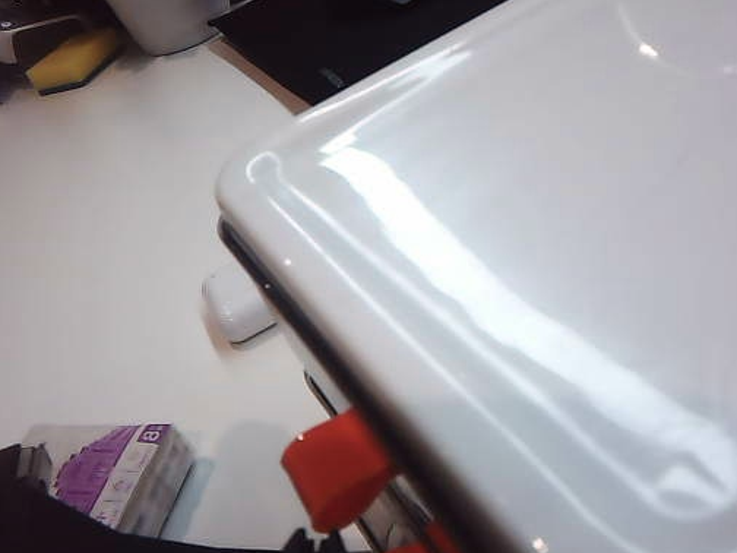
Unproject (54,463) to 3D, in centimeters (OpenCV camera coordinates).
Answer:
(-13.1, 7.8, 28.0)

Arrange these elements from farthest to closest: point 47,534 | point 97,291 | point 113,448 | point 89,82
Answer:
point 89,82
point 97,291
point 113,448
point 47,534

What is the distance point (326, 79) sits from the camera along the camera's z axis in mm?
529

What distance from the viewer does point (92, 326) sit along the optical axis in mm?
406

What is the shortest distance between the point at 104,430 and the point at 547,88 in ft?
0.780

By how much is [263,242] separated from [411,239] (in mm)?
29

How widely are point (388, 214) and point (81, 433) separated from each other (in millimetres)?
229

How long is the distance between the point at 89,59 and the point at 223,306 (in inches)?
23.71

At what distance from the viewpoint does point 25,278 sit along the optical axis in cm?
48.0

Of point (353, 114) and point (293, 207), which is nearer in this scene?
point (293, 207)

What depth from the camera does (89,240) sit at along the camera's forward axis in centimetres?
49.5

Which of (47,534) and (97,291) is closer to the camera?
(47,534)

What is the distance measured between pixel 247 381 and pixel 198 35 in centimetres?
58.4

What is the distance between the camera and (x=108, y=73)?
80.4 cm

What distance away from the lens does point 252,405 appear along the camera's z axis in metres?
0.315

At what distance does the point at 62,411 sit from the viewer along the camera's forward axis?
1.161 ft

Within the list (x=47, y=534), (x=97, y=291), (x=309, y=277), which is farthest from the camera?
(x=97, y=291)

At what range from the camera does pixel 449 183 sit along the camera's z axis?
0.119m

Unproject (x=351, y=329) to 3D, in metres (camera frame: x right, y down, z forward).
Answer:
(-0.002, 0.008, 0.094)

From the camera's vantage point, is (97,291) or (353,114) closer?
(353,114)

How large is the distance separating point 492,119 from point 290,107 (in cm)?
45.9

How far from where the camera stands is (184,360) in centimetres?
35.5

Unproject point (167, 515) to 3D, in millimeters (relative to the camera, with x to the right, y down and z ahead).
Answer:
(-85, 101, 279)
